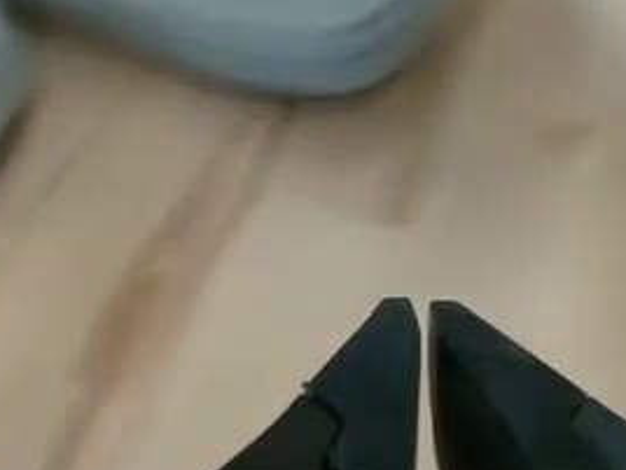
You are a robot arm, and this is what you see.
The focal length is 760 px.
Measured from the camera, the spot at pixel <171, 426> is 18.6 cm away.
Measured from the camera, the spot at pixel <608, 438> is 6.5 cm away.
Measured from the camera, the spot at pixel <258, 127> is 23.1 cm away.
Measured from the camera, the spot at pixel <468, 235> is 20.8 cm away.
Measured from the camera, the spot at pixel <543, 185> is 21.4 cm away.
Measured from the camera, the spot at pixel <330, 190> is 21.8 cm away.
